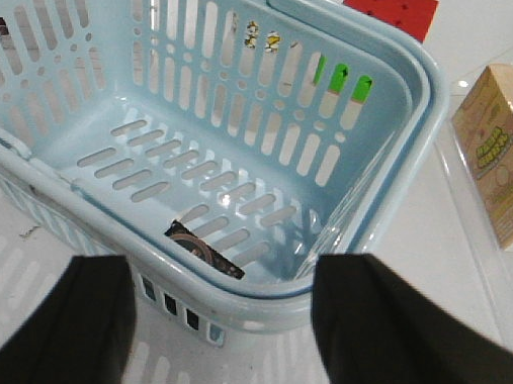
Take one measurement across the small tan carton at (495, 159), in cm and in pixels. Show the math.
Physical size ≈ 15.8 cm
Edge pixels: (495, 64), (495, 232)
Apparent size = 232 − 64 = 168 px
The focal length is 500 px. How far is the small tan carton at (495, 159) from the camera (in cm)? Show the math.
Depth = focal length × physical size / apparent size = 500 × 15.8 / 168 = 47.0 cm
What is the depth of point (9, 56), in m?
0.42
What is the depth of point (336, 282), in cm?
10.1
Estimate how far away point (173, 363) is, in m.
0.38
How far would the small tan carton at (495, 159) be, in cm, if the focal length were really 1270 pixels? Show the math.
Depth = focal length × physical size / apparent size = 1270 × 15.8 / 168 = 119.4 cm
